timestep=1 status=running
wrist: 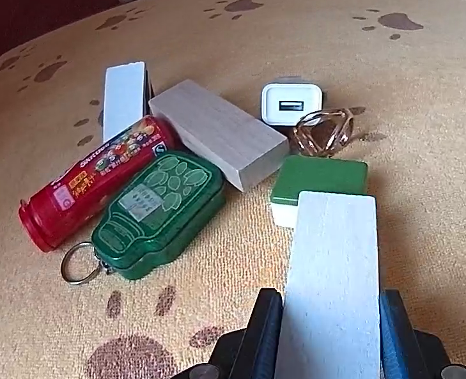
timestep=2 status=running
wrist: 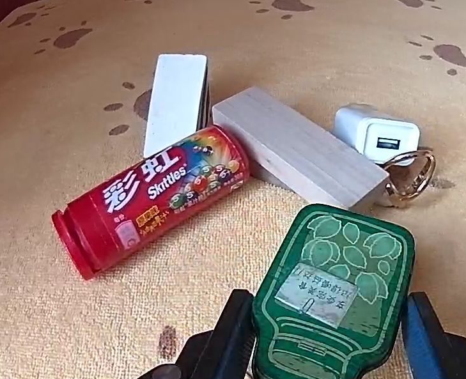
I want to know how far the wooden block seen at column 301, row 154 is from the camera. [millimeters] 169 millimetres
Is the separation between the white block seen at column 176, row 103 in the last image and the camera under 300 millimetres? yes
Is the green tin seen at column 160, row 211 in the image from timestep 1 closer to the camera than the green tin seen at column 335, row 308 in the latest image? no
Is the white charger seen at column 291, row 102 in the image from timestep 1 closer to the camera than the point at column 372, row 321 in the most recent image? no
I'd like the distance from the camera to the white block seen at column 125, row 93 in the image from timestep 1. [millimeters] 236 millimetres
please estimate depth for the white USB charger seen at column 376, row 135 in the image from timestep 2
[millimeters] 169 millimetres
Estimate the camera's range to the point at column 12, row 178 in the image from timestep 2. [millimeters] 213 millimetres
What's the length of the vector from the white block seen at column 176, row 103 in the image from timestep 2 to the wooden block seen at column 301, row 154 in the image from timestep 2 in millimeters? 79 millimetres
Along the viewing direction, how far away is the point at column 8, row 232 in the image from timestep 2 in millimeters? 186 millimetres
